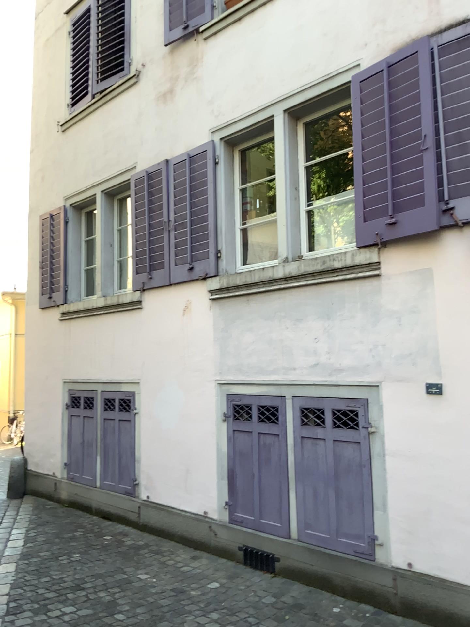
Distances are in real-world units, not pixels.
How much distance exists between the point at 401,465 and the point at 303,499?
37.1 inches

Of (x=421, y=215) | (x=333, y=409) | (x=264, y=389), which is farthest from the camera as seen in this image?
(x=264, y=389)

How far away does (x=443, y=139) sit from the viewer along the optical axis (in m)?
3.50

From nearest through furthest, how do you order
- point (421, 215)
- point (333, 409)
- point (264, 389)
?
1. point (421, 215)
2. point (333, 409)
3. point (264, 389)

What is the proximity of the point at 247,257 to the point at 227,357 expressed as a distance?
95cm

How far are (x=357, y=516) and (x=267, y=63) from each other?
392 cm

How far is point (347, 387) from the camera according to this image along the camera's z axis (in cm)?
397

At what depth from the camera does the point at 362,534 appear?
3830 millimetres

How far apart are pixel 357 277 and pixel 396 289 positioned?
13.5 inches

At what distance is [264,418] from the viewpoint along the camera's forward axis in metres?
4.53

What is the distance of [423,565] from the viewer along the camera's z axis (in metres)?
3.47

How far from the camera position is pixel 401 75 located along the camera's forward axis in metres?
3.66

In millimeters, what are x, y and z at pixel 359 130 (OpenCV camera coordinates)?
(939, -1379, 3945)

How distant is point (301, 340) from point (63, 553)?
9.49ft

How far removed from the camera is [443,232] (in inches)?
138

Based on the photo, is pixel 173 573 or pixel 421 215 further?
pixel 173 573

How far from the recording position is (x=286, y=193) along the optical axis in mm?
4484

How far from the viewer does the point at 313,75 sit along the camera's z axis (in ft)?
14.1

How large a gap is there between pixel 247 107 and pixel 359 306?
2.23 meters

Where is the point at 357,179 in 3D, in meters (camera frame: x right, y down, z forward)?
(0.92, -1.01, 3.94)

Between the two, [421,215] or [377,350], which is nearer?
[421,215]

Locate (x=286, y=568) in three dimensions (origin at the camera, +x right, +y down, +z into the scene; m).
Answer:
(0.41, 2.08, 4.23)
